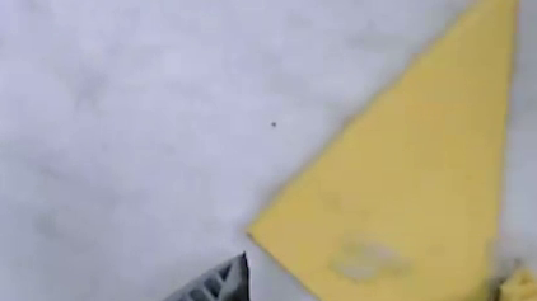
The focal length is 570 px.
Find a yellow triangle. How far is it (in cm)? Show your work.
Location: (386, 226)
Opposite edges: (287, 186), (498, 205)
Span in the image = sqrt((498 - 287)^2 + (205 - 186)^2) = 212 px
True span: about 4.3 cm
Distance = focal length * true span / span in the image = 570 * 4.3 / 212 = 11.6 cm
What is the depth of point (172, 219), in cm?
13.1
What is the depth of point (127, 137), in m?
0.127
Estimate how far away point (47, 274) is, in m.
0.141
